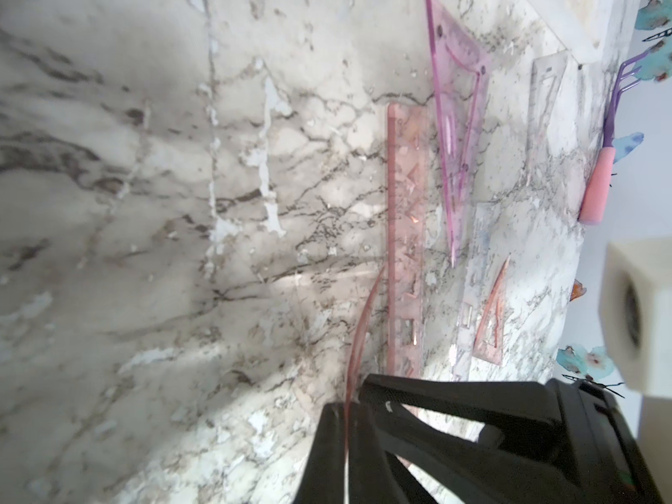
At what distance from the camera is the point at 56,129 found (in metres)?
0.06

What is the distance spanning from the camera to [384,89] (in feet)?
0.38

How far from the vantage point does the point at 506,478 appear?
0.09 metres

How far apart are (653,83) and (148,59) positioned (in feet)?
2.22

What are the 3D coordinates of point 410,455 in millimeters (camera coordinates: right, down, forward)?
(28, 71, 103)

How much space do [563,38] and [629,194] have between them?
391 millimetres

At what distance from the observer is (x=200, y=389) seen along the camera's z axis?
8.9cm

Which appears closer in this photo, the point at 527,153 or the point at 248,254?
the point at 248,254

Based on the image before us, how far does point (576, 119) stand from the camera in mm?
301

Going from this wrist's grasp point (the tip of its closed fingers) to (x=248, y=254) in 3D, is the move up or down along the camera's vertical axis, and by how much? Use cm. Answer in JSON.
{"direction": "up", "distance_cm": 5.1}

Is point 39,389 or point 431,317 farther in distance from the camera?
point 431,317

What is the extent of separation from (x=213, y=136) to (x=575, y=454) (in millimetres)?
148

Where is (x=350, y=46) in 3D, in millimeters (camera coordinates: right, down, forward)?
(5, -68, 102)

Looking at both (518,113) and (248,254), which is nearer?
(248,254)

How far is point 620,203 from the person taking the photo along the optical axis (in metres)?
0.47

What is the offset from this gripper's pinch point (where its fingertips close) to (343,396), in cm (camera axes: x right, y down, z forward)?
(0.2, 1.3, 4.1)

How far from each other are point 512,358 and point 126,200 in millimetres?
367

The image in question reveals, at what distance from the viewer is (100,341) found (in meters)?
0.07

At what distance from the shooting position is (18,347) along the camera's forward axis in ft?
0.20

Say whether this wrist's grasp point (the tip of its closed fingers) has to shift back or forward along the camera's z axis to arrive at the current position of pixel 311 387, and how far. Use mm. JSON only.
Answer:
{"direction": "forward", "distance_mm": 26}

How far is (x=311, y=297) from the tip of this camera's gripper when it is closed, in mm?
41

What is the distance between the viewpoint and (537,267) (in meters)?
0.31

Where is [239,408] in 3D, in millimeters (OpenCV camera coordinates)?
(-34, 52, 99)

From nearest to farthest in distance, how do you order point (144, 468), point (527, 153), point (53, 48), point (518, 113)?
1. point (53, 48)
2. point (144, 468)
3. point (518, 113)
4. point (527, 153)

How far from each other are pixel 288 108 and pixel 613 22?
448 mm

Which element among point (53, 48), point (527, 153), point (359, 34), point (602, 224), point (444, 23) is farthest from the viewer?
point (602, 224)

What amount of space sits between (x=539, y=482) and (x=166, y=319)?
0.12 meters
